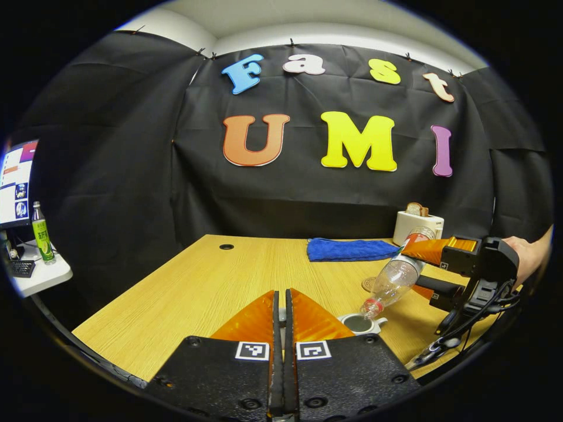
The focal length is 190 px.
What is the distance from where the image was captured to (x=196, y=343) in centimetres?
6.1

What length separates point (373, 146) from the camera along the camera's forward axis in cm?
70.5

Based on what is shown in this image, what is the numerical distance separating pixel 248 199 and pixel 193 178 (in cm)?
31.0

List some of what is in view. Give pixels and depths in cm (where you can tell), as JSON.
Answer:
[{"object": "teapot", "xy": [360, 323], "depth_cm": 19.6}, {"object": "white toaster", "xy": [416, 221], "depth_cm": 55.9}, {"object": "wooden table", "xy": [203, 287], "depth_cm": 35.9}, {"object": "green bottle", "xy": [43, 237]}, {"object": "monitor", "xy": [16, 185]}, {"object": "blue cloth", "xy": [350, 249], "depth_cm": 58.6}]

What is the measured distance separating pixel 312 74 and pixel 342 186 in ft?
2.286

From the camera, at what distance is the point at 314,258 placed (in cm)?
54.7

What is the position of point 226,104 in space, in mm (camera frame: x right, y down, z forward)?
(-281, -618, 786)

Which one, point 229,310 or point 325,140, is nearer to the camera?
point 229,310

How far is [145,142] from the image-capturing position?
0.619 meters

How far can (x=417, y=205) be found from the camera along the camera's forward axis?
0.609 metres

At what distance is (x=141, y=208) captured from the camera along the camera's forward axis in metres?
0.641

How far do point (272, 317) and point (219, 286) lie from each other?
0.325 meters

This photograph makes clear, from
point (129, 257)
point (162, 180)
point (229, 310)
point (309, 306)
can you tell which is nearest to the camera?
point (309, 306)

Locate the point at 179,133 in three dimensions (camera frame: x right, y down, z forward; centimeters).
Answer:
(-51.9, -45.1, 77.9)

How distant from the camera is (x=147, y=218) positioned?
67.1 cm

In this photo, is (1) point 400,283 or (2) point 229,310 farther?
(2) point 229,310

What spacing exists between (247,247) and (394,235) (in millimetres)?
610

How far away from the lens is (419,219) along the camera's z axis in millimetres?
547
